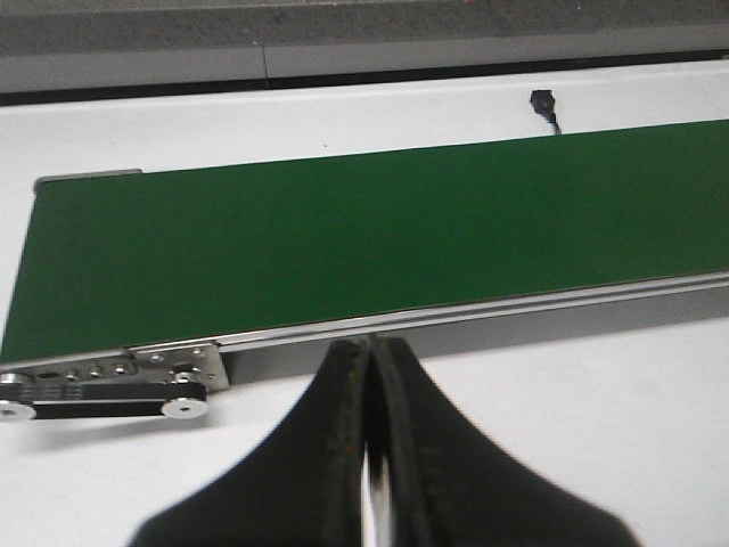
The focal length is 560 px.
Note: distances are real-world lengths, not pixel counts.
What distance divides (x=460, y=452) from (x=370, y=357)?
0.041 m

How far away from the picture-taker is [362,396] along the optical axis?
9.7cm

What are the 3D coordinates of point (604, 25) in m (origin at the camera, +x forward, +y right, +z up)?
(0.595, 0.252, 0.235)

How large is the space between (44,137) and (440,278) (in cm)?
41.5

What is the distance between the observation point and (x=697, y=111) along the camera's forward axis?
0.608 m

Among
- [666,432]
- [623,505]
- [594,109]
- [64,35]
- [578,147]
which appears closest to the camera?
[623,505]

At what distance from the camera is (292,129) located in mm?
565

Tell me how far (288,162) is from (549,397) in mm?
263

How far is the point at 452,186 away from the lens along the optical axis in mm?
431

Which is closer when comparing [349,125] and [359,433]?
[359,433]

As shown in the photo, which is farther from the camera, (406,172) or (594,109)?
(594,109)

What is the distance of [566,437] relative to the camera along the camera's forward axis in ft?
1.264

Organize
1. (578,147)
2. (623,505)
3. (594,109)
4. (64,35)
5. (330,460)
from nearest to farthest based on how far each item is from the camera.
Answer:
1. (330,460)
2. (623,505)
3. (578,147)
4. (64,35)
5. (594,109)

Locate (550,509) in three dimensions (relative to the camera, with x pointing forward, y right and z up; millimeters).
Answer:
(62, 20, -29)

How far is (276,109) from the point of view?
1.908 feet

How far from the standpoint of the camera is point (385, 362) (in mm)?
107

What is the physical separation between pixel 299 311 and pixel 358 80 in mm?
343

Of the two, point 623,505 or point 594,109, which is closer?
point 623,505

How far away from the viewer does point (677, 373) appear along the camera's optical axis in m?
0.417

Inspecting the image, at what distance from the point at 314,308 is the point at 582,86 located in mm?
438

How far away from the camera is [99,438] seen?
1.230 ft

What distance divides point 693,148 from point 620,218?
0.111 meters

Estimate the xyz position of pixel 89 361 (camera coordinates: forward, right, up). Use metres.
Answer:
(0.335, -0.164, -0.068)
